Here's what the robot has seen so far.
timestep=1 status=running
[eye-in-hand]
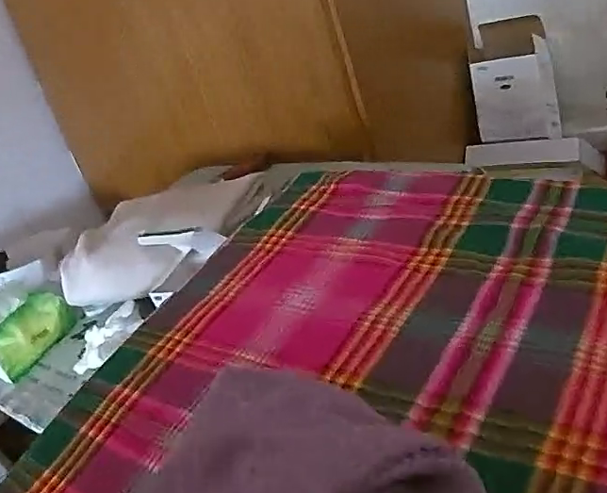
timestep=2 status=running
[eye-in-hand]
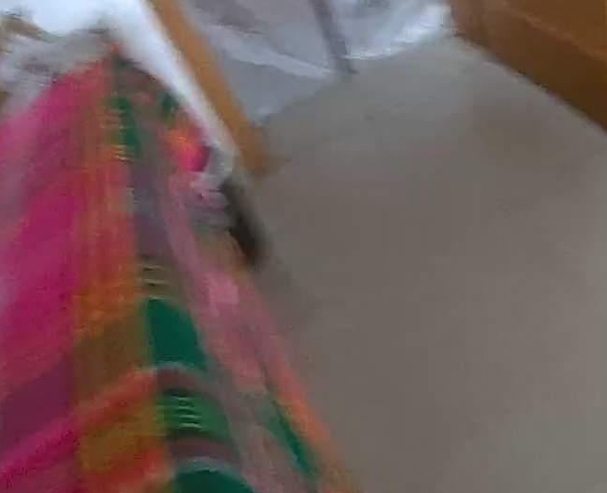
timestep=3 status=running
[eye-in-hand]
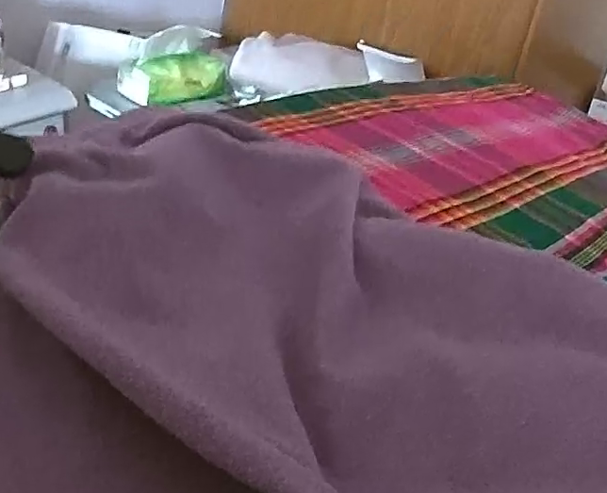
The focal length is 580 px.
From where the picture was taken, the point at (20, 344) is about 7.3 inches away.
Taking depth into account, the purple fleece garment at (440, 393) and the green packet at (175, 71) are 28.6 inches apart.
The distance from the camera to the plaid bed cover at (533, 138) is 19.3 inches.
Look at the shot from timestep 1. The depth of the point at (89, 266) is 28.3 inches.
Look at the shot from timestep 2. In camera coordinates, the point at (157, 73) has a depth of 55.5 inches.
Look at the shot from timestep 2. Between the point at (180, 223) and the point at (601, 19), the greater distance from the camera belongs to the point at (601, 19).
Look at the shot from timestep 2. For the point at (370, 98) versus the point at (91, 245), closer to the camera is the point at (91, 245).
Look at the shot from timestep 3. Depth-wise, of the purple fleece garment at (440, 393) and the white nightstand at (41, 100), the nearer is the purple fleece garment.
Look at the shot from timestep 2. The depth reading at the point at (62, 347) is 7.6 inches.
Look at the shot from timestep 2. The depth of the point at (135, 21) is 52.0 inches.
